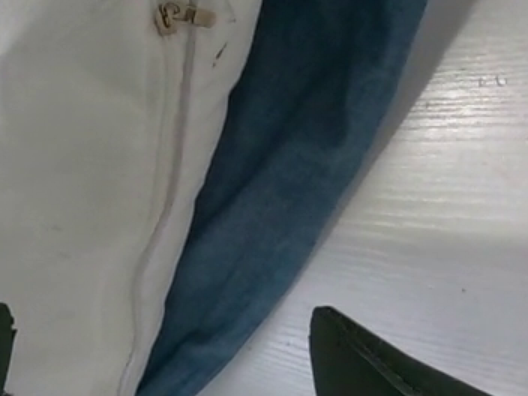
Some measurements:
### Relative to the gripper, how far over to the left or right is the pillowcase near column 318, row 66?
right by 6.5 cm

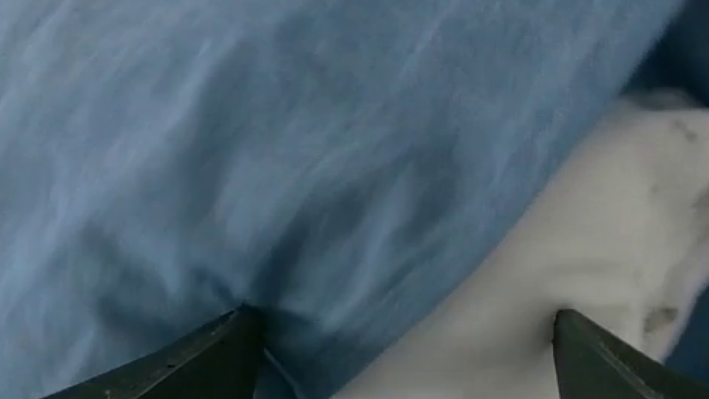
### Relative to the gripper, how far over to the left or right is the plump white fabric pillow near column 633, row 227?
right by 5.7 cm

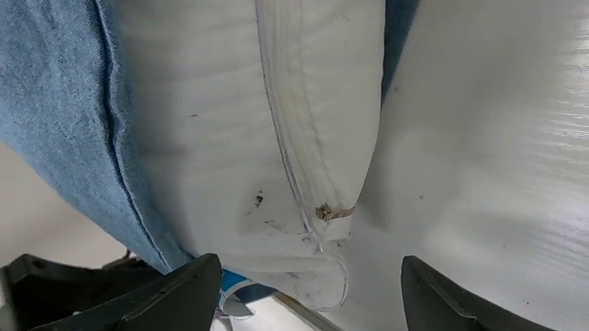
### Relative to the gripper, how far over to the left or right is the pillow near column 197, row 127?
left by 4.2 cm

